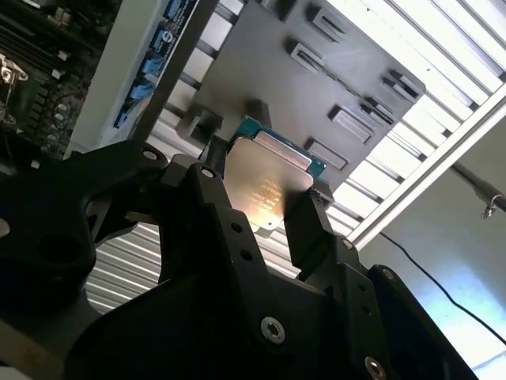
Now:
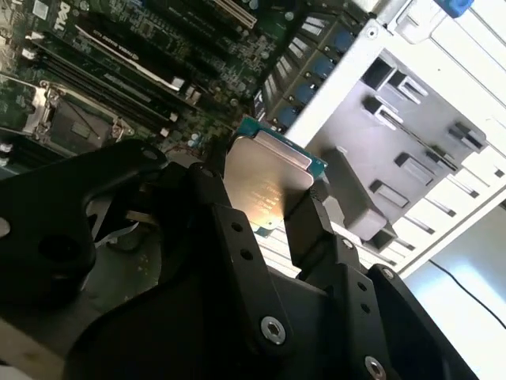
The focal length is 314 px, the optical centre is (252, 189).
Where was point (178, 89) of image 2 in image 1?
[38, 6]
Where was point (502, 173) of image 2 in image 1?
[449, 133]
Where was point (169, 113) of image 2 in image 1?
[57, 50]
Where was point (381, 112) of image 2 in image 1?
[299, 53]
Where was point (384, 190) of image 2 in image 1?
[318, 149]
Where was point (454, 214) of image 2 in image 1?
[402, 180]
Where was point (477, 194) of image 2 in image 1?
[426, 157]
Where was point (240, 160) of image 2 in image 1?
moved
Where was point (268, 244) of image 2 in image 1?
hidden
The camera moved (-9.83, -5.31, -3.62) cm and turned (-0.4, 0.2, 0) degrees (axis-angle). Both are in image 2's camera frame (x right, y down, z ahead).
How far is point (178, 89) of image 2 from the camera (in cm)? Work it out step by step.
Match in image 1: (38, 6)
Lens distortion: small
Without the rotation = (38, 6) rotated by (0.4, -0.2, 0) degrees = (36, 3)
Disparity in x = 36 - 178 = -142 px
Pixels from centre = 36 - 252 = -216 px
Depth = (focal length · move right - pixels from centre · move ahead) / disparity = (314 · (-9.83) - (-216) · (-3.62)) / (-142) = (-3086.62 - 781.92) / (-142) = -3868.54 / (-142) = 27.2 cm
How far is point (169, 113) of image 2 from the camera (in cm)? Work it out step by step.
Match in image 1: (57, 50)
Lens distortion: small
Without the rotation = (57, 50) rotated by (0.4, -0.2, 0) degrees = (55, 47)
Disparity in x = 55 - 169 = -114 px
Pixels from centre = 55 - 252 = -197 px
Depth = (focal length · move right - pixels from centre · move ahead) / disparity = (314 · (-9.83) - (-197) · (-3.62)) / (-114) = (-3086.62 - 713.14) / (-114) = -3799.76 / (-114) = 33.3 cm
